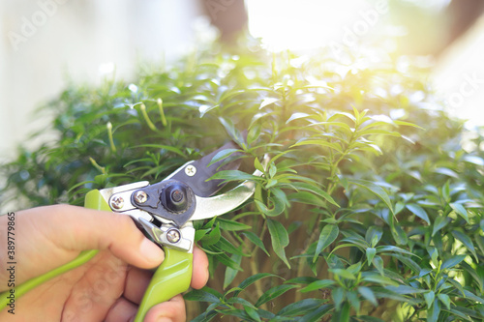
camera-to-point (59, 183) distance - 36.4 cm
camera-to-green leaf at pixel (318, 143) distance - 28.6 cm
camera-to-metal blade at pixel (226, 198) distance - 30.1 cm
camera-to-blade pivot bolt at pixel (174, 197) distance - 29.7 cm
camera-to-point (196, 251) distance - 30.5 cm
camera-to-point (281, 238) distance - 28.6 cm
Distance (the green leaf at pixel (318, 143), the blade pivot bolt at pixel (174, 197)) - 7.9 cm
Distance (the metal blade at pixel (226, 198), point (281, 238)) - 3.7 cm
